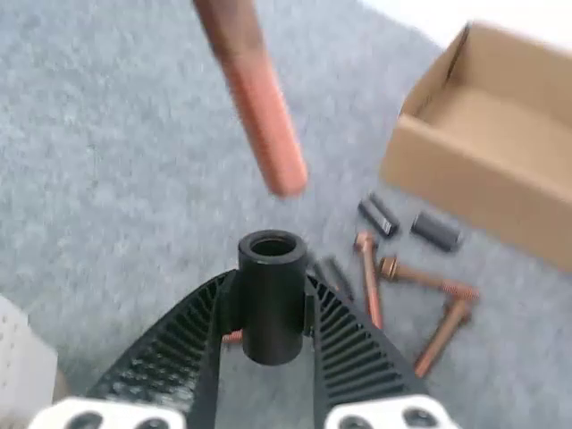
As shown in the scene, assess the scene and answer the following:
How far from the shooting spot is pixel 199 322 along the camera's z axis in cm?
10.3

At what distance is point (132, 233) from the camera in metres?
0.311

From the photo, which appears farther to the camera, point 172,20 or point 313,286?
point 172,20

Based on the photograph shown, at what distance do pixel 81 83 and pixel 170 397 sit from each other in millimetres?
414

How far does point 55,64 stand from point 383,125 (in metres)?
0.345

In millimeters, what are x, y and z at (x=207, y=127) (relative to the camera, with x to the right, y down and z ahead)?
(-82, -83, 382)

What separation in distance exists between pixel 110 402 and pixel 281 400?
0.656 feet

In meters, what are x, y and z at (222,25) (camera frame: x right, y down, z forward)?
(-0.014, -0.037, 0.080)

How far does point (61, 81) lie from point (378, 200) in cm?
33.5

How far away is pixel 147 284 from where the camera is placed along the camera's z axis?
0.945 feet

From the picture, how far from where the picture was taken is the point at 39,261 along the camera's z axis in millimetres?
292

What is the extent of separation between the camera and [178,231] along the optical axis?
0.315m

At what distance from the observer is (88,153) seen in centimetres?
35.5

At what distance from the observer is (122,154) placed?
0.357m

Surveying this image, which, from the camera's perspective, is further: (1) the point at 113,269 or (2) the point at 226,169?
(2) the point at 226,169

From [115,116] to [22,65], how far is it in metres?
0.132

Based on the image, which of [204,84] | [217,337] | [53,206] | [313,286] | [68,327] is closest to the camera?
[217,337]

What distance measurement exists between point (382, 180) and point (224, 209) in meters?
0.142

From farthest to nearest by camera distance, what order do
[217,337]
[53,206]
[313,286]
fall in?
[53,206] → [313,286] → [217,337]

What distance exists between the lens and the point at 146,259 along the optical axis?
299mm

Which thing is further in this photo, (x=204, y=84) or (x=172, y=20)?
(x=172, y=20)

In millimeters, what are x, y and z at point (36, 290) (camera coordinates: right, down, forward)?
(-178, 53, 279)

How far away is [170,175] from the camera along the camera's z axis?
347 millimetres
